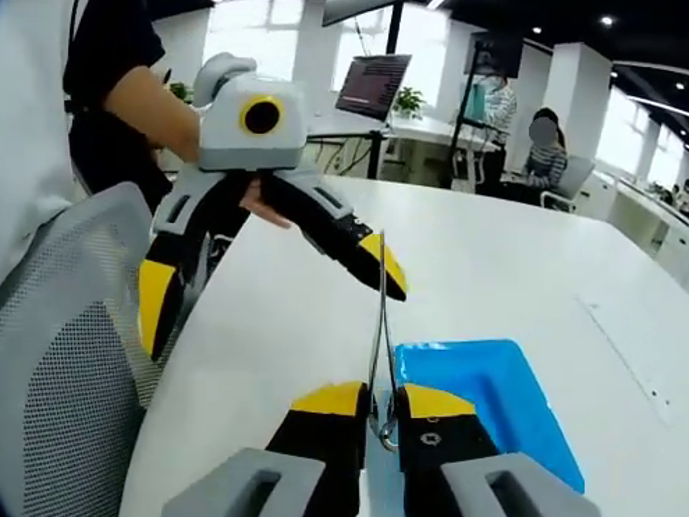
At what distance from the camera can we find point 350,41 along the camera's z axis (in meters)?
3.44

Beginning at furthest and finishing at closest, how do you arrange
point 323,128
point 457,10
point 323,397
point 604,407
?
point 457,10, point 323,128, point 604,407, point 323,397

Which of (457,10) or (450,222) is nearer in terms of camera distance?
(450,222)

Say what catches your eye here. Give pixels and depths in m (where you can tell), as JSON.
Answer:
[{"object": "dark computer monitor", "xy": [373, 85], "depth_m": 0.813}, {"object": "grey mesh office chair", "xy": [36, 357]}]

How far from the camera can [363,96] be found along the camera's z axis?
0.86 meters

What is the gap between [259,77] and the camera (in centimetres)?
16.0

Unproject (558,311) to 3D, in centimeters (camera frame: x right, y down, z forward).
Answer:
(31.9, 8.4, 35.2)

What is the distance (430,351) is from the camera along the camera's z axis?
23.1 centimetres

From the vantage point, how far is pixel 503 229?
22.97 inches

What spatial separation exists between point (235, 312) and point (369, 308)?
156 mm

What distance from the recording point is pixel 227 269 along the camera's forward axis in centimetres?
37.7

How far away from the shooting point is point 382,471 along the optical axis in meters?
0.18

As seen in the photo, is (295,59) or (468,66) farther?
(295,59)

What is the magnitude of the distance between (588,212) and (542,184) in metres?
1.39

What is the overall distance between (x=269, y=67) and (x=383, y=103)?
402.5 centimetres

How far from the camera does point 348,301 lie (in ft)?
1.15

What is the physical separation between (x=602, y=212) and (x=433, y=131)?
203.6 centimetres

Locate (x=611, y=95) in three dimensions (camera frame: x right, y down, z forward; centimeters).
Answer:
(433.1, -276.3, 276.0)
